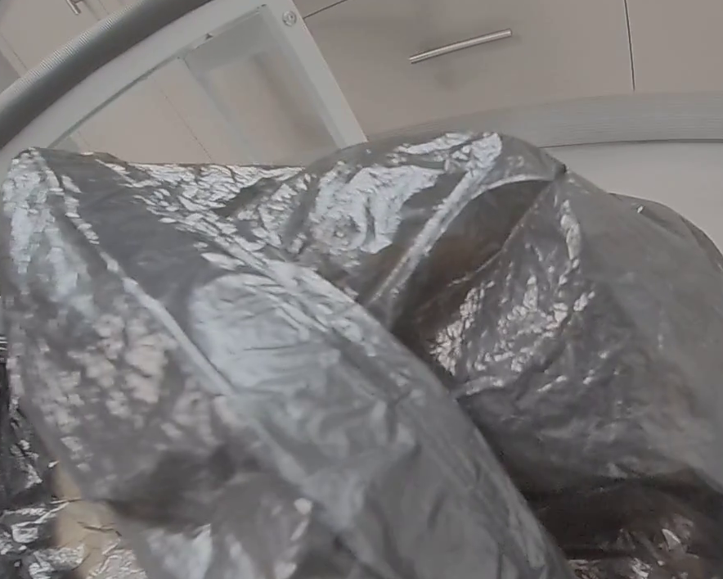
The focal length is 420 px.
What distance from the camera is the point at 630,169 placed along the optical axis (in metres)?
0.56

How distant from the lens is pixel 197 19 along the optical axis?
1.130 feet

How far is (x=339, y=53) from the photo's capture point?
657mm

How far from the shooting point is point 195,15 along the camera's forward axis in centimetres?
34.2

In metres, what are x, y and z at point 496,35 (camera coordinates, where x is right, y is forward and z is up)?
(0.169, 0.524, 0.350)

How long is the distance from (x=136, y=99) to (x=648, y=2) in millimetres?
942

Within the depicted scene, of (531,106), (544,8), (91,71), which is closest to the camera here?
(91,71)

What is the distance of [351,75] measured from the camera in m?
0.68

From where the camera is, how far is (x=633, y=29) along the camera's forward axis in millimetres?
445

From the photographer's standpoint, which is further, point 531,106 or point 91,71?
point 531,106

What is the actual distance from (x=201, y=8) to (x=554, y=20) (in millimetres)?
427

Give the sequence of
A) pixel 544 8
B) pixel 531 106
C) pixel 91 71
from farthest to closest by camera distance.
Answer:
pixel 531 106, pixel 544 8, pixel 91 71

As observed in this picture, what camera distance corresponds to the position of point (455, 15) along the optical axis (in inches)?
21.44

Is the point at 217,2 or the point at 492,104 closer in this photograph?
the point at 217,2

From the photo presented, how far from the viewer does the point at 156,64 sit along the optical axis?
1.122 ft

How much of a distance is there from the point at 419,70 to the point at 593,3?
0.27 metres

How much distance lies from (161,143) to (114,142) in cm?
16.0

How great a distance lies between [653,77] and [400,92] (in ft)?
1.24

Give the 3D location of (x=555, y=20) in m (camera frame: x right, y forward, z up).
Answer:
(0.238, 0.487, 0.367)

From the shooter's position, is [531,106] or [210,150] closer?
[531,106]

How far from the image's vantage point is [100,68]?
31.1 cm

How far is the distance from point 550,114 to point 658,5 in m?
0.24

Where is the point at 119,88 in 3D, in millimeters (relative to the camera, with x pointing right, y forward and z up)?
(-205, 331, 173)
